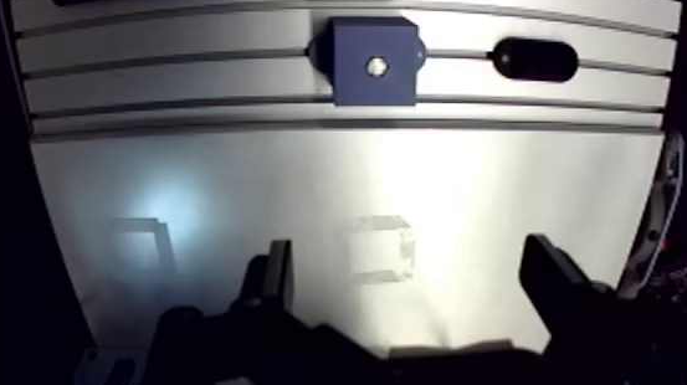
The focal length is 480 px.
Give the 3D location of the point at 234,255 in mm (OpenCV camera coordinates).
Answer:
(-133, 77, 568)

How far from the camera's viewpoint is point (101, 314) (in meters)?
0.600

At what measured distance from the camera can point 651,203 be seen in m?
0.569

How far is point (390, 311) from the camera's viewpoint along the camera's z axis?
0.619 meters

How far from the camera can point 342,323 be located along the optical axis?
645 millimetres

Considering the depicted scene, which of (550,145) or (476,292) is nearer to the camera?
(550,145)

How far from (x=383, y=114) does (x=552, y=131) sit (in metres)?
0.199

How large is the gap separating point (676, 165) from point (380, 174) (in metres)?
0.412

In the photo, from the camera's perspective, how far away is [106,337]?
2.036ft

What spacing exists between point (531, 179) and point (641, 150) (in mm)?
166

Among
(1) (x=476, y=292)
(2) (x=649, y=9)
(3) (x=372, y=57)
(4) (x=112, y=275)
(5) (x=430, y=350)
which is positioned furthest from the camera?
(5) (x=430, y=350)

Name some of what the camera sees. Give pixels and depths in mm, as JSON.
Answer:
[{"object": "blue block", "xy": [373, 63], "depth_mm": 411}, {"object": "smooth pale sheet", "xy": [298, 193], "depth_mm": 530}]

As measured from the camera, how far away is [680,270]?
183.0 centimetres

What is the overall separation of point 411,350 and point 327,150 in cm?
33.3

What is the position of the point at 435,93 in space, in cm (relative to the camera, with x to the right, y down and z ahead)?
(9.9, -10.6, 49.9)

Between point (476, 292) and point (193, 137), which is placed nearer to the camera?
point (193, 137)

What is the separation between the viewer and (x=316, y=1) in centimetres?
44.8

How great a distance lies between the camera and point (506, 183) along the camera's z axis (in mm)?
540
